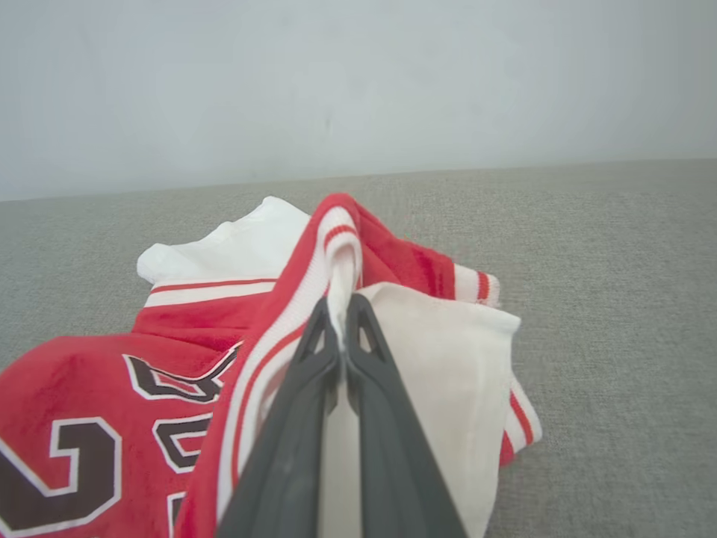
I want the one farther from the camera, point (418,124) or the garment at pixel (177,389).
point (418,124)

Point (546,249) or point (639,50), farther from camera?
point (639,50)

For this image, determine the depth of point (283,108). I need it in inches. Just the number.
18.3

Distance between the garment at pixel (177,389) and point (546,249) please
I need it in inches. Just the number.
9.1

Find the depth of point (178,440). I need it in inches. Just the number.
5.8

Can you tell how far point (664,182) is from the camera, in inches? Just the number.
11.5

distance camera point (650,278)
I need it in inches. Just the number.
8.4

